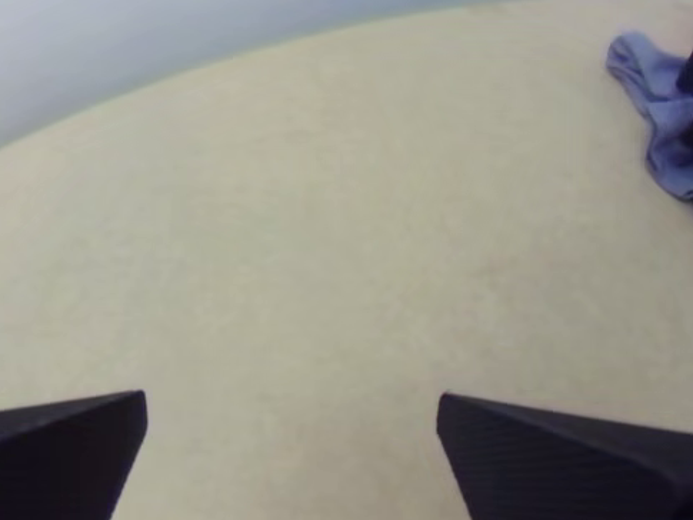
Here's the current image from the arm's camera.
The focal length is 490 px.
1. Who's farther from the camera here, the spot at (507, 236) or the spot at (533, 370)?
spot at (507, 236)
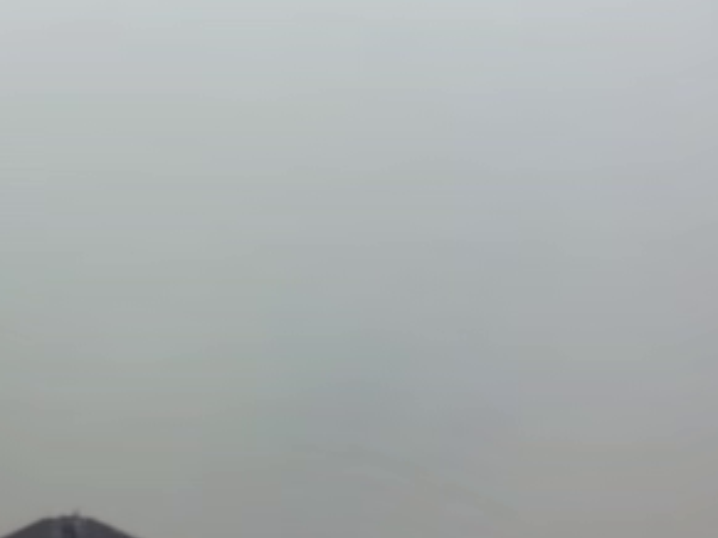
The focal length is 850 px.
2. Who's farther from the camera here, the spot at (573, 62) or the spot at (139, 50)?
spot at (573, 62)
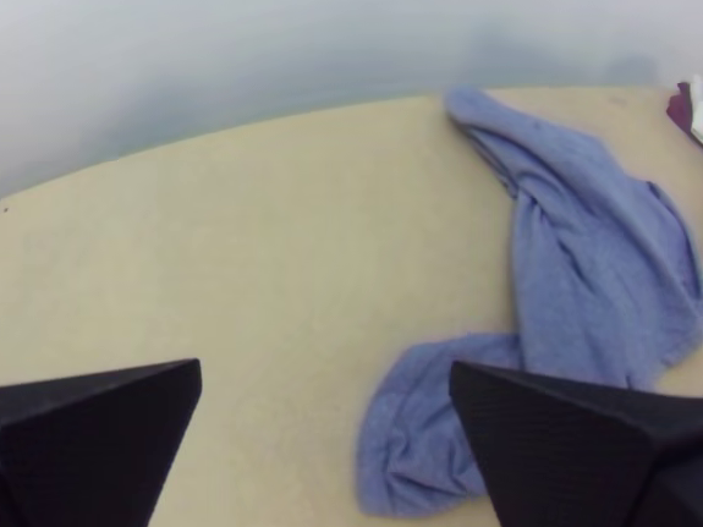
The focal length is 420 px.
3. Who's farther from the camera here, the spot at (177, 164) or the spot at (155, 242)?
spot at (177, 164)
